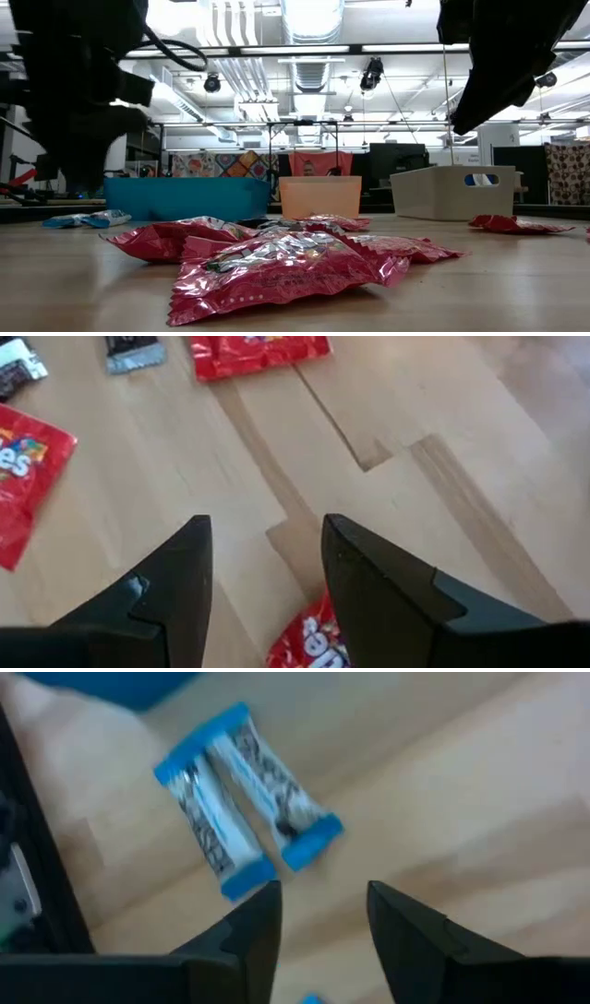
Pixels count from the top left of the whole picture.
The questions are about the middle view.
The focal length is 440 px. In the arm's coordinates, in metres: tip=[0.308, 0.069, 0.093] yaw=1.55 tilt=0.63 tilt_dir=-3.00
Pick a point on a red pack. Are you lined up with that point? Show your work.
Red pack: at (313, 661)
Spot straight below the gripper: (286, 558)
Error right in the picture: about 0.011 m
Error up in the picture: about -0.044 m
Picture right, in the arm's axes = (cos(yaw), sin(yaw)) = (cos(1.55), sin(1.55)) = (0.021, 1.000)
Picture up, in the arm's axes = (-sin(yaw), cos(yaw)) = (-1.000, 0.021)
Move = error right * picture right + error up * picture up = 0.011 * (0.021, 1.000) + (-0.044) * (-1.000, 0.021) = (0.044, 0.010) m
Target = tip + move = (0.308, 0.069) + (0.044, 0.010) = (0.352, 0.079) m
Length of the move = sqrt(0.044^2 + 0.010^2) = 0.045 m
Lined up (within 0.02 m)? 0.045 >= 0.02, so no
